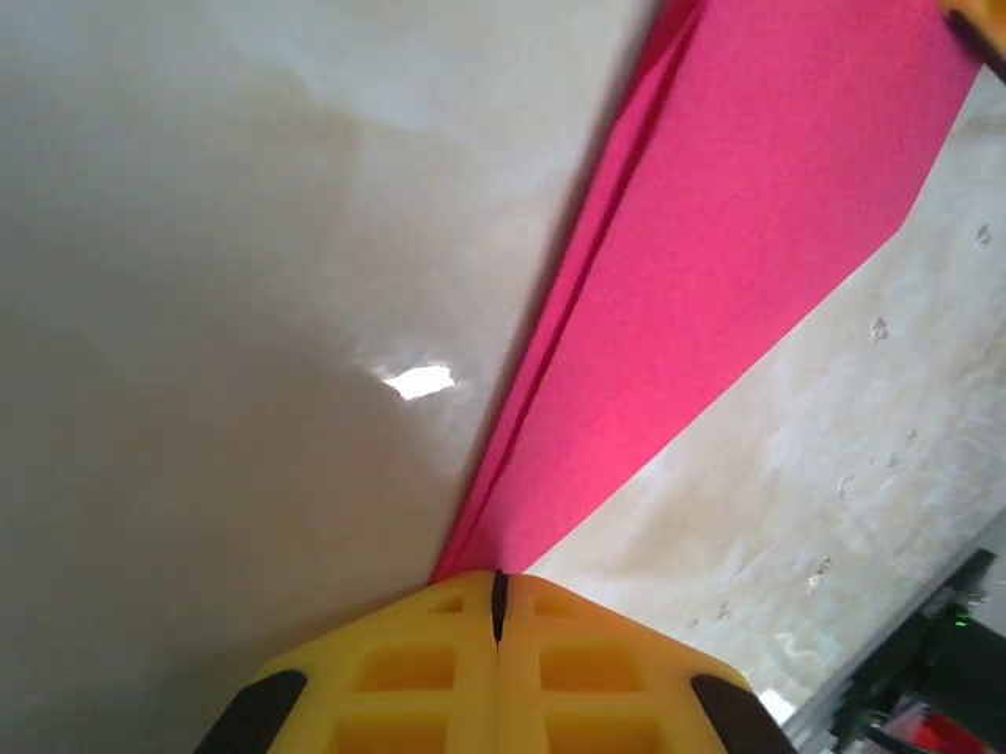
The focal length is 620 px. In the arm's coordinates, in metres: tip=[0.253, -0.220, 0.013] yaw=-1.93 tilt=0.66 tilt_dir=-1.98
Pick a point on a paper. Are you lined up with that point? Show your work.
Paper: at (739, 236)
Where the gripper would land if lowered vertically: (486, 595)
Offset right in the image ≈ 0.047 m
Offset up in the image ≈ 0.050 m
Image right, in the arm's axes = (cos(yaw), sin(yaw)) = (cos(-1.93), sin(-1.93)) = (-0.352, -0.936)
Image up, in the arm's axes = (-sin(yaw), cos(yaw)) = (0.936, -0.352)
Move = offset right * image right + offset up * image up = 0.047 * (-0.352, -0.936) + 0.050 * (0.936, -0.352) = (0.030, -0.062) m
Target = tip + move = (0.253, -0.220) + (0.030, -0.062) = (0.283, -0.282) m
Length of the move = sqrt(0.030^2 + (-0.062)^2) = 0.069 m
Lined up (within 0.02 m)? 0.069 >= 0.02, so no
